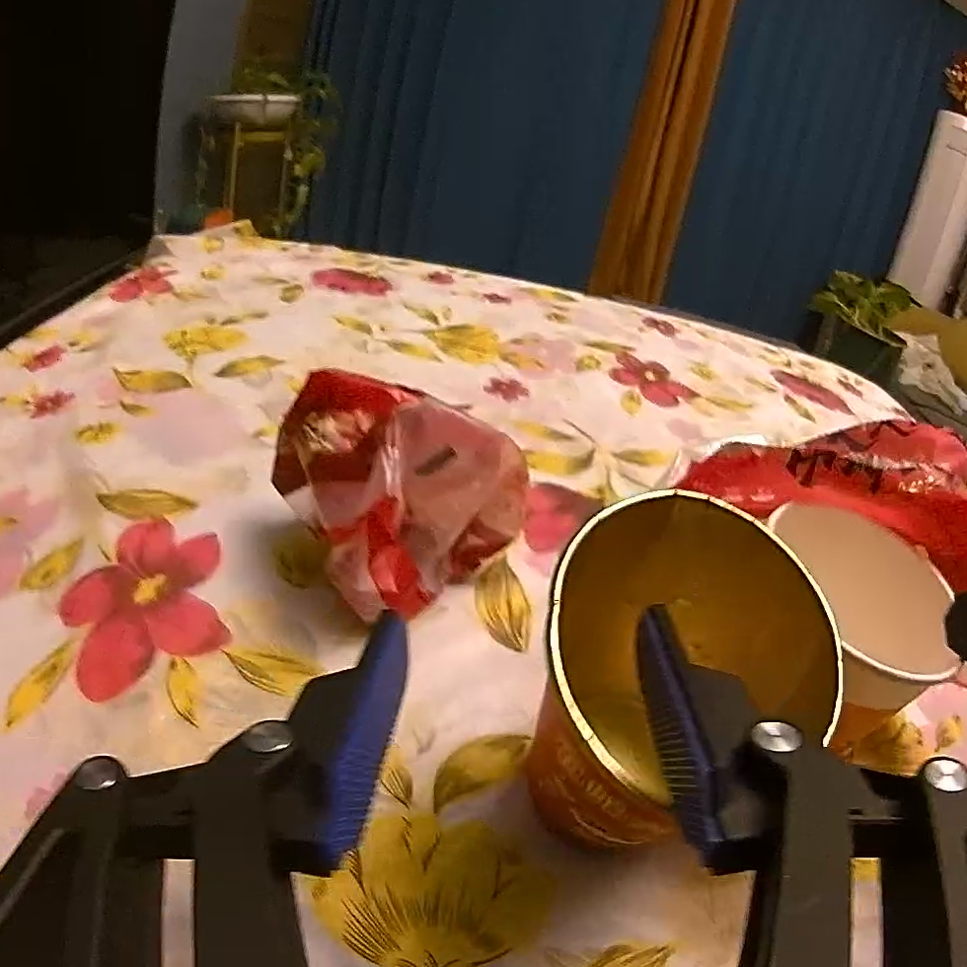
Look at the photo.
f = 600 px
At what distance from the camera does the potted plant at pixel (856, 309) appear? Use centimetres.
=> 119.2 centimetres
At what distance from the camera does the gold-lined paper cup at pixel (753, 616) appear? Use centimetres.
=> 13.5 centimetres
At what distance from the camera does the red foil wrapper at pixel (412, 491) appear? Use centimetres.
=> 18.8 centimetres
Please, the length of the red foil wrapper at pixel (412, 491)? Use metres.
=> 0.094 metres
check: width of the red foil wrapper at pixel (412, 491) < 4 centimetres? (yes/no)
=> no
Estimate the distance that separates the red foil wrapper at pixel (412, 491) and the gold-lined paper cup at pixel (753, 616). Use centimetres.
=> 10.8 centimetres
